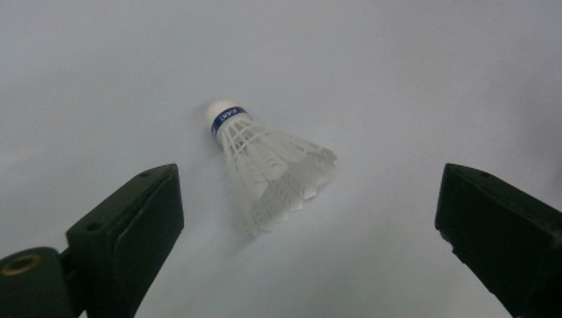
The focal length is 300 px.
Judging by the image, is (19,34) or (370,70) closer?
(19,34)

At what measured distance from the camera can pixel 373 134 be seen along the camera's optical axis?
221mm

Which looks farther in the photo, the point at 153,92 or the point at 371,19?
the point at 371,19

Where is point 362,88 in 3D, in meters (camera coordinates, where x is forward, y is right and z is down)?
(0.235, 0.064, -0.056)

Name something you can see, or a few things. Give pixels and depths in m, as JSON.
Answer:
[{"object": "white feather shuttlecock", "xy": [270, 165], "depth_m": 0.136}]

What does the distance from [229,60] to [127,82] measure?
7.0cm

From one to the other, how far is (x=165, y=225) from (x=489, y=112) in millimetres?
284

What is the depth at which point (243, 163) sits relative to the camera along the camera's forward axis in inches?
5.81

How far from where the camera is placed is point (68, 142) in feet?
0.55

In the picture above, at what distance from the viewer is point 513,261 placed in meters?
0.06

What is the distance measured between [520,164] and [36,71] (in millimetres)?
360

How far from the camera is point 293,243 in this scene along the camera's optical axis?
0.18 meters

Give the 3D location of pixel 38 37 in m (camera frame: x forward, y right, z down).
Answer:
(0.186, -0.155, -0.078)

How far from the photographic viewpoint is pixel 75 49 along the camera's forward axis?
0.19 m

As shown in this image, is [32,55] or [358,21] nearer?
[32,55]

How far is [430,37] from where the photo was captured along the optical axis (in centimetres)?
27.6

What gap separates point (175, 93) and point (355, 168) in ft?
0.43

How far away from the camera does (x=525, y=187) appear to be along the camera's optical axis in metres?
0.24
